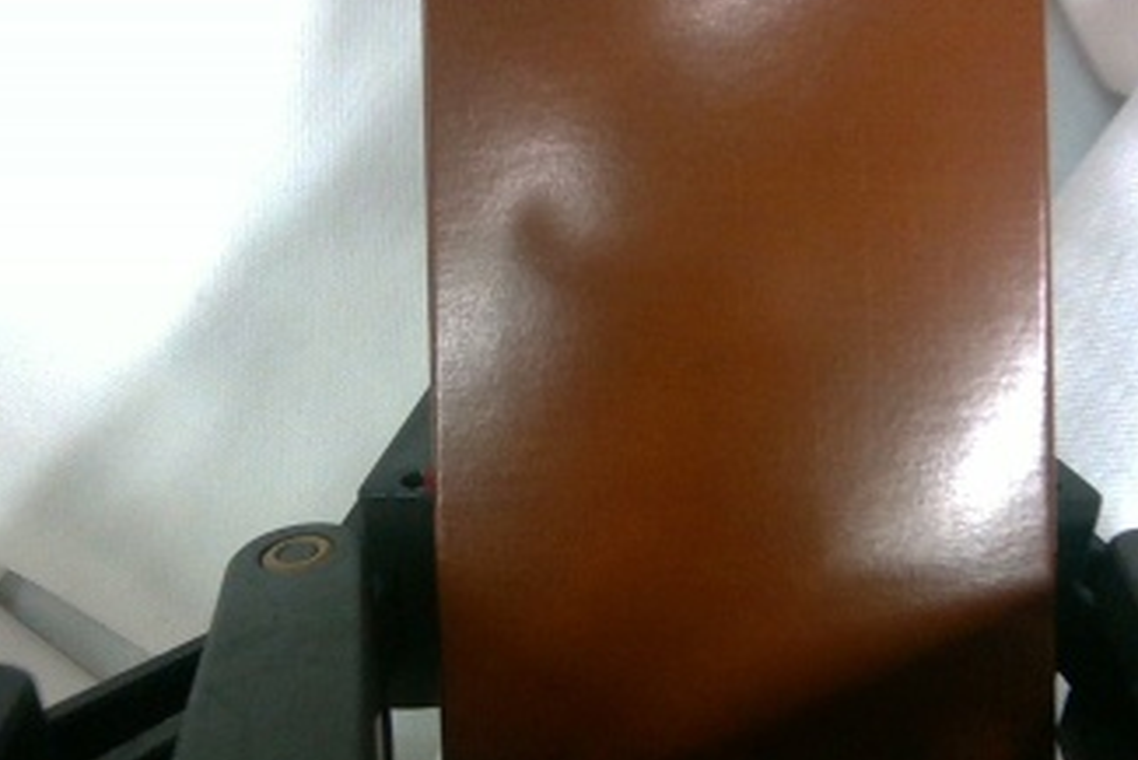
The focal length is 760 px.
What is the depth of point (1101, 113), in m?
0.13
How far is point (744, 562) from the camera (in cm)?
7.0
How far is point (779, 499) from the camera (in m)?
0.07
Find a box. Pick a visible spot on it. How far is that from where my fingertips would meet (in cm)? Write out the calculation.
Where the fingertips would meet: pixel (688, 446), depth: about 11.4 cm
Box: pixel (740, 397), depth: about 7.0 cm
Ahead = object depth - fingertip depth = 7.0 - 11.4 = -4.4 cm
Right of the fingertips: about 0.1 cm
Down from the fingertips: about -0.7 cm
Distance = sqrt(ahead^2 + right^2 + down^2) = sqrt((-4.4)^2 + 0.1^2 + (-0.7)^2) = 4.5 cm
